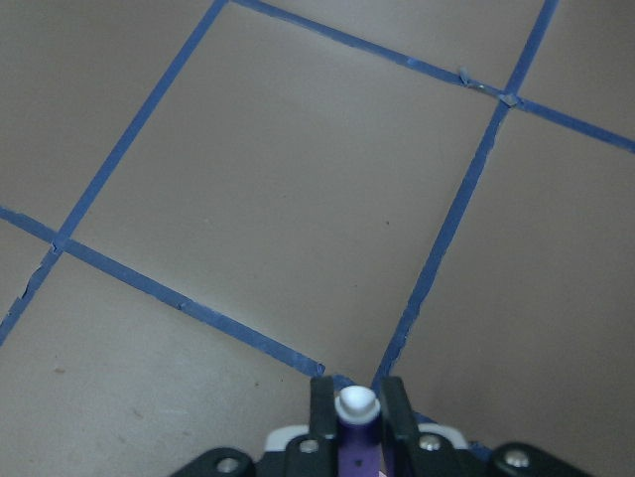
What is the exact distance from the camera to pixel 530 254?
0.31m

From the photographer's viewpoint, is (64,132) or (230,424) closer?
(230,424)

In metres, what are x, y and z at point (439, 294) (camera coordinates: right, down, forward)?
(0.079, 0.036, 0.306)

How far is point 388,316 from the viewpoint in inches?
11.93

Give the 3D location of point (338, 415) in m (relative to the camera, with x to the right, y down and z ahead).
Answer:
(0.005, 0.051, 0.135)

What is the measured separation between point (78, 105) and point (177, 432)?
0.846 ft

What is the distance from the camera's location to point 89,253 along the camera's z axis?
325mm

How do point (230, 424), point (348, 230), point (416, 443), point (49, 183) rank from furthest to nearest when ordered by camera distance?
point (49, 183) → point (348, 230) → point (230, 424) → point (416, 443)

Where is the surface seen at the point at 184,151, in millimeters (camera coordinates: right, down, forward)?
(-102, -67, 346)

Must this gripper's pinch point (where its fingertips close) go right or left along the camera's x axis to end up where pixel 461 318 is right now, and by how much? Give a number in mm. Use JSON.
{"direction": "right", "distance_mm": 80}

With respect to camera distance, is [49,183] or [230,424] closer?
[230,424]

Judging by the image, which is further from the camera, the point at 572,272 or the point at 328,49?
the point at 328,49

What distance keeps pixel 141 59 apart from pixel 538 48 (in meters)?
0.32

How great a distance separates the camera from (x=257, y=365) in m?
0.30

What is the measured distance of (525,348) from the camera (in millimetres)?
293

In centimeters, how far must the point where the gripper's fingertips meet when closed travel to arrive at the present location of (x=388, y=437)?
2.7

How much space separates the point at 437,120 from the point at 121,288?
0.842ft

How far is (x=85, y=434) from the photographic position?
0.29 metres

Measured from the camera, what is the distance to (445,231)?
318mm

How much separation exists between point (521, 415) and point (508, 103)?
8.64 inches

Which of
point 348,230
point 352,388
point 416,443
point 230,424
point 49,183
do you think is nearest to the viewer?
point 416,443

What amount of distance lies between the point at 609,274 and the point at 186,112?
12.73 inches

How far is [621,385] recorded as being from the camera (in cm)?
28.4

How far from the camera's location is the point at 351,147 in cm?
34.0

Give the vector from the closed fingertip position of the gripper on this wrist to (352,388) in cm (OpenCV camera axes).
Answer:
(-0.2, -1.1, -1.6)

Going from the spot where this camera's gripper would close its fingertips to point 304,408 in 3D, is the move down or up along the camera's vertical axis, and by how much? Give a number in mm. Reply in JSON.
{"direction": "down", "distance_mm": 48}

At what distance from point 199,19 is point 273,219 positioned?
0.618ft
